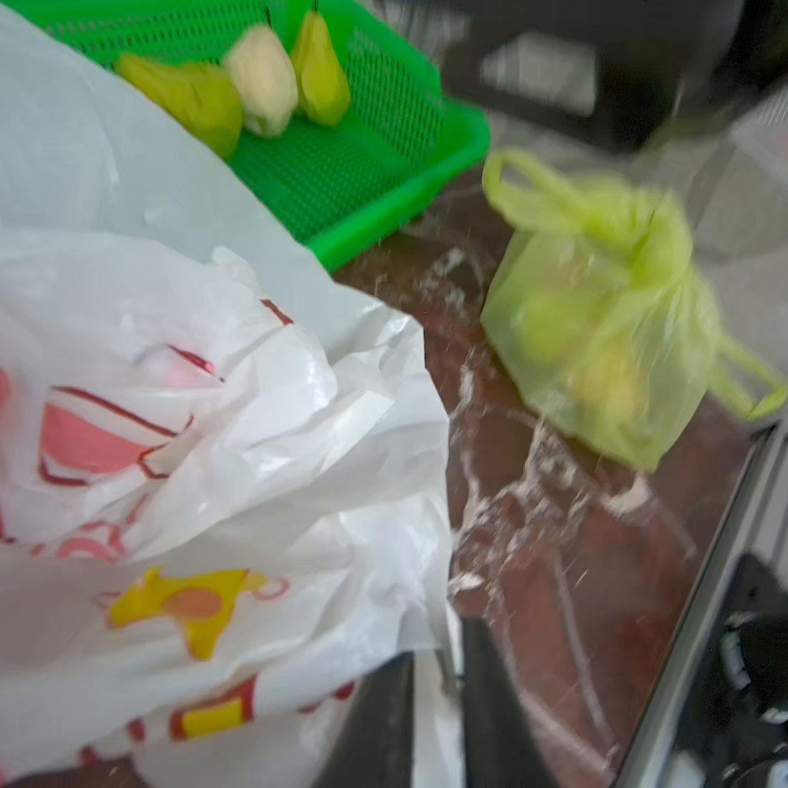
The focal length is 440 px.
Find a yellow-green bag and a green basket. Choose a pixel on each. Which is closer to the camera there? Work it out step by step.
Yellow-green bag: pixel (608, 337), depth ≈ 36.4 cm
Green basket: pixel (345, 182), depth ≈ 46.5 cm
Compare the depths: 36.4 < 46.5
Closer to the camera: yellow-green bag
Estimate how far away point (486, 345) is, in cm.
44.1
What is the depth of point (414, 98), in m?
0.474
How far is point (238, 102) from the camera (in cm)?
37.8
